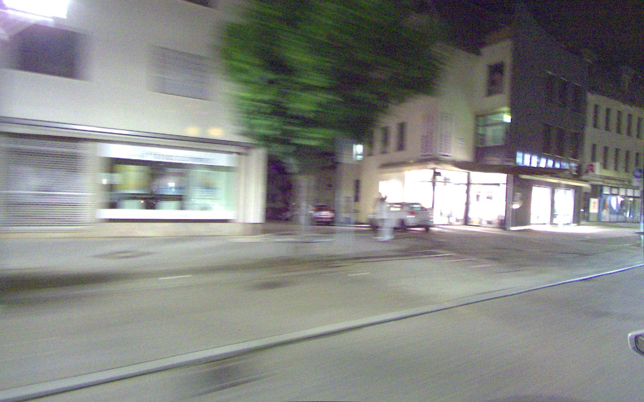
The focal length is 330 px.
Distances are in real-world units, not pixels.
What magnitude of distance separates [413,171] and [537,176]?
25.6 feet

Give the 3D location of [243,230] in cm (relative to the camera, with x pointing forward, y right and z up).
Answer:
(1163, -285, -92)

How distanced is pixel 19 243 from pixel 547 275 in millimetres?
12021

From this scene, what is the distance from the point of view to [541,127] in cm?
2274

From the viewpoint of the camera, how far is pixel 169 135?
404 inches

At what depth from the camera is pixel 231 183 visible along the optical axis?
11.4 meters

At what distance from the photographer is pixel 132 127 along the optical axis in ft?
32.7

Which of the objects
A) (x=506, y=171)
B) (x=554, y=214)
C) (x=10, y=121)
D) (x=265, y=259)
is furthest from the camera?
(x=554, y=214)

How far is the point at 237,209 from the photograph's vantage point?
11.5 meters

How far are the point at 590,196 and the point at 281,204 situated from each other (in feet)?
133

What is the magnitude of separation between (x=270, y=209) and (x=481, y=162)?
34115mm

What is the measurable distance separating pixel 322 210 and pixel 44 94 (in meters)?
17.8

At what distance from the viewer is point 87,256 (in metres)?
6.79

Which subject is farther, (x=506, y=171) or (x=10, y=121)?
(x=506, y=171)

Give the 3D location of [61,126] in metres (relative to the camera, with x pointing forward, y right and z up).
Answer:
(9.10, -7.25, 2.05)

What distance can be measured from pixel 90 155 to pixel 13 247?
3172mm

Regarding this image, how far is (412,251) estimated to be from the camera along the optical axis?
29.6ft

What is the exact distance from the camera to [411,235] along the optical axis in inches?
499

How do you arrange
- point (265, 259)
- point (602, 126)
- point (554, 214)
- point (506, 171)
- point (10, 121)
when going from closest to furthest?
1. point (265, 259)
2. point (10, 121)
3. point (506, 171)
4. point (554, 214)
5. point (602, 126)

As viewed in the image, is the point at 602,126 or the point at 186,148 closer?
the point at 186,148

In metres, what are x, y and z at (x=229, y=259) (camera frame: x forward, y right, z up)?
(7.17, -2.06, -1.16)

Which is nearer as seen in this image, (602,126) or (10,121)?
(10,121)

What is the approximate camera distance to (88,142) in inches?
376
